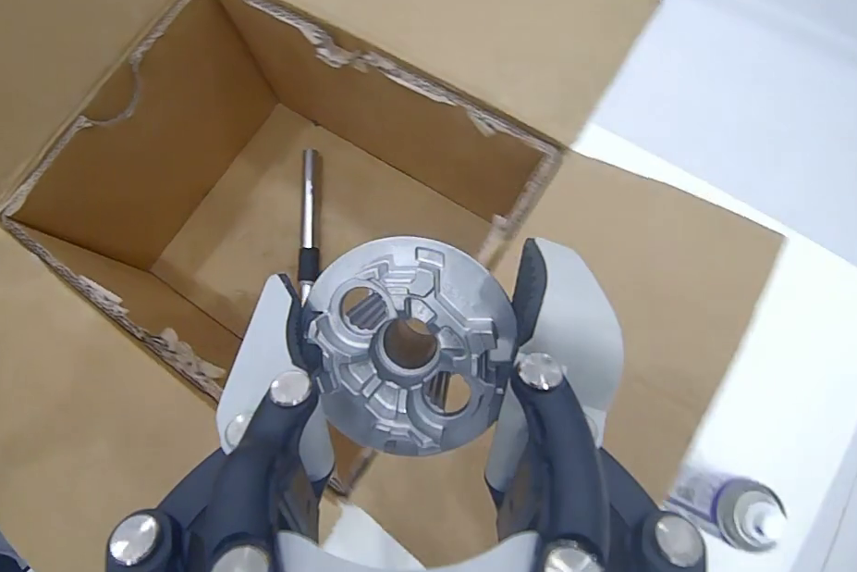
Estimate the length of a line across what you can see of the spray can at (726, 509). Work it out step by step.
Actual span ~ 4.2 cm
Endpoints: (714, 535), (743, 476)
Span in the image = sqrt((743 - 714)**2 + (535 - 476)**2) = 66 px
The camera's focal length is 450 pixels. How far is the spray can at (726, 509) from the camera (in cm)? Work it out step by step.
Depth = focal length * actual span / span in the image = 450 * 4.2 / 66 = 28.6 cm
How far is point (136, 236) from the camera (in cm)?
40.7
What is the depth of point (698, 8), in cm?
123.1
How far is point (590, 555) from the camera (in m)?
0.067
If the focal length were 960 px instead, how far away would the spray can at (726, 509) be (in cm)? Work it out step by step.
Depth = focal length * actual span / span in the image = 960 * 4.2 / 66 = 61.1 cm
